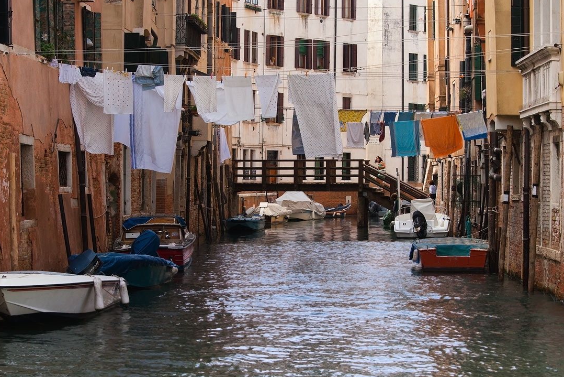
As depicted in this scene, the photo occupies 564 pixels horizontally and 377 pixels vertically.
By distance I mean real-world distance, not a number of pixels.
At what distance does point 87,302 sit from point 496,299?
731 centimetres

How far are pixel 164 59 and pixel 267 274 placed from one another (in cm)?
677

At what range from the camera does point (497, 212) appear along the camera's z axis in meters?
20.0

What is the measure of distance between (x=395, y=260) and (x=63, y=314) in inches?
498

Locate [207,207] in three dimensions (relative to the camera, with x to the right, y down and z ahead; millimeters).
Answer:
(-2922, 744, 35603)

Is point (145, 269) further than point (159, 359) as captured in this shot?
Yes

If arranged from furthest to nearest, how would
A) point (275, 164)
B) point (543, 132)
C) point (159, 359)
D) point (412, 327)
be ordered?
point (275, 164) → point (543, 132) → point (412, 327) → point (159, 359)

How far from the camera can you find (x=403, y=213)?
35.5 meters

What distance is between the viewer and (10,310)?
498 inches

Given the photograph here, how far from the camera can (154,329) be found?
43.7 feet

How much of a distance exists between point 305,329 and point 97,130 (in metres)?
7.72

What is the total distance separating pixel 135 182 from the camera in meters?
24.9

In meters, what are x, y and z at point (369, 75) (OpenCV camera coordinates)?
(5.17, -6.67, 53.57)

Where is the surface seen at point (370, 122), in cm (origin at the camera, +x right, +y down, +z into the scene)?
(356, -263, 3631)

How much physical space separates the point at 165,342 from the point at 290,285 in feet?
22.5

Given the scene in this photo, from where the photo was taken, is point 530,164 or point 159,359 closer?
point 159,359

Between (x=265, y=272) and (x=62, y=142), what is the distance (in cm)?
587

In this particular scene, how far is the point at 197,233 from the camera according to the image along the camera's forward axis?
3341 centimetres

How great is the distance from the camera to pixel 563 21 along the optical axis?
48.1 feet

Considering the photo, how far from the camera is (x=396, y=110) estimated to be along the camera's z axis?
53.6m

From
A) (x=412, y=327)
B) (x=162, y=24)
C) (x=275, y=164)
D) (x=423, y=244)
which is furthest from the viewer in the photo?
(x=275, y=164)

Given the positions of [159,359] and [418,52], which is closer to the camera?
[159,359]

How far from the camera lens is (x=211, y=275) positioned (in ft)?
67.2
